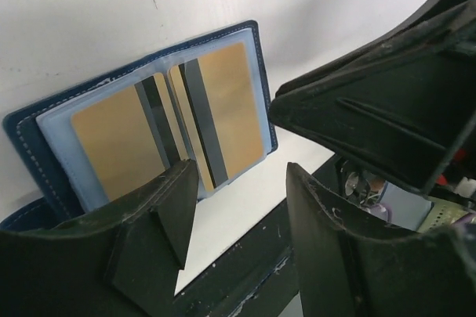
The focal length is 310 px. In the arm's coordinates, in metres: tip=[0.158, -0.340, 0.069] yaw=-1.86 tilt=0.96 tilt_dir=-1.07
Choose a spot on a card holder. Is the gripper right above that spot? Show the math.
Card holder: pixel (48, 166)
Spot straight below the gripper: (181, 143)
Error right in the image ≈ -0.069 m
Error up in the image ≈ 0.003 m
Image right, in the arm's axes = (cos(yaw), sin(yaw)) = (cos(-1.86), sin(-1.86)) = (-0.285, -0.958)
Image up, in the arm's axes = (-sin(yaw), cos(yaw)) = (0.958, -0.285)
Move = error right * image right + error up * image up = -0.069 * (-0.285, -0.958) + 0.003 * (0.958, -0.285) = (0.023, 0.065) m
New position = tip + move = (0.158, -0.340) + (0.023, 0.065) = (0.181, -0.275) m
Length of the move = sqrt(0.023^2 + 0.065^2) = 0.069 m
Lined up (within 0.02 m)? 0.069 >= 0.02, so no
